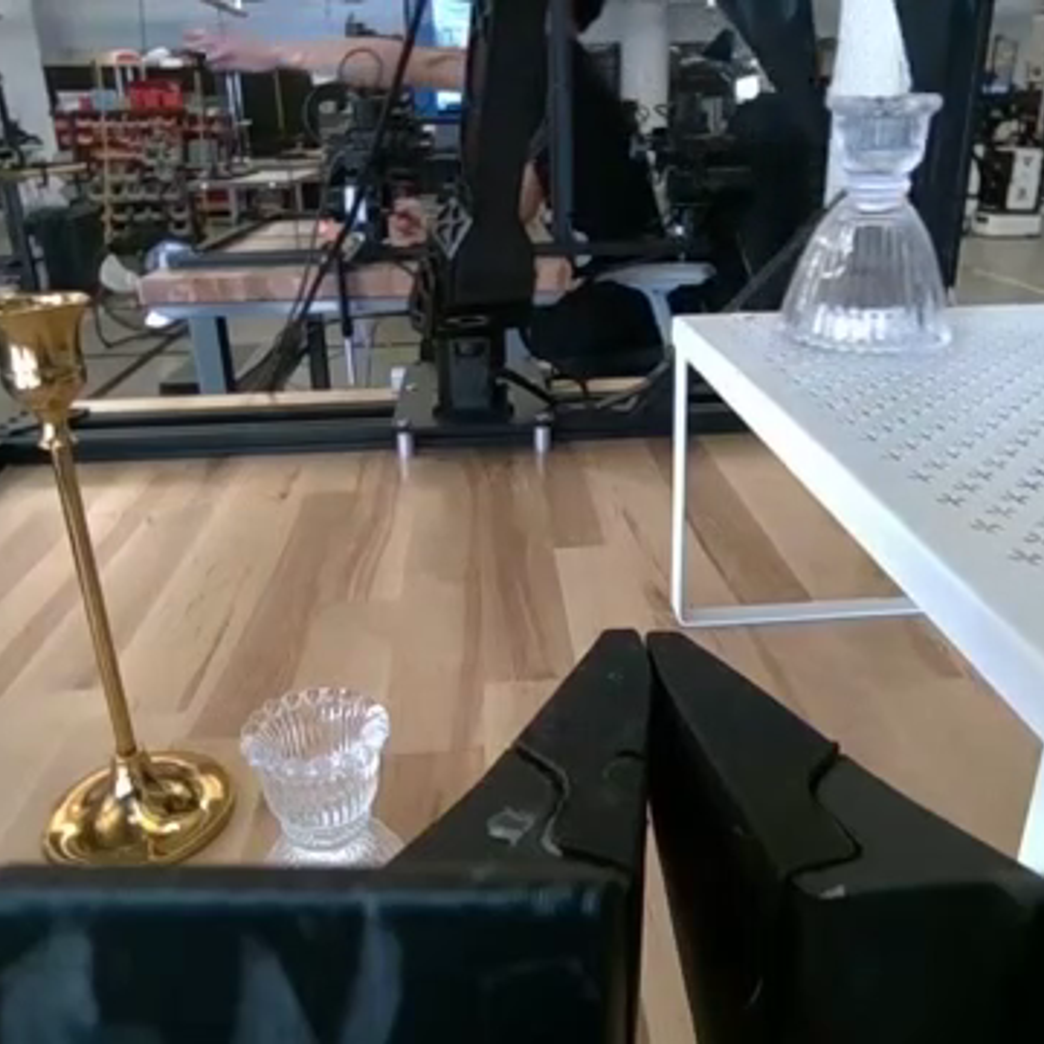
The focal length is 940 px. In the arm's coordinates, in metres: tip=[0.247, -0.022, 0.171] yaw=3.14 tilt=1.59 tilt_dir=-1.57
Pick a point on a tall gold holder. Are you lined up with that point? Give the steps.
Tall gold holder: at (143, 810)
Spot straight below the gripper: below the image
Error right in the image ≈ -0.166 m
Error up in the image ≈ 0.194 m
Image right, in the arm's axes = (cos(yaw), sin(yaw)) = (cos(3.14), sin(3.14)) = (-1.000, 0.002)
Image up, in the arm's axes = (-sin(yaw), cos(yaw)) = (-0.002, -1.000)
Move = error right · image right + error up · image up = -0.166 · (-1.000, 0.002) + 0.194 · (-0.002, -1.000) = (0.166, -0.194) m
Goal = tip + move = (0.247, -0.022) + (0.166, -0.194) = (0.413, -0.216) m
Length of the move = √(0.166² + (-0.194)²) = 0.255 m
Lined up (within 0.02 m)? 0.255 ≥ 0.02, so no
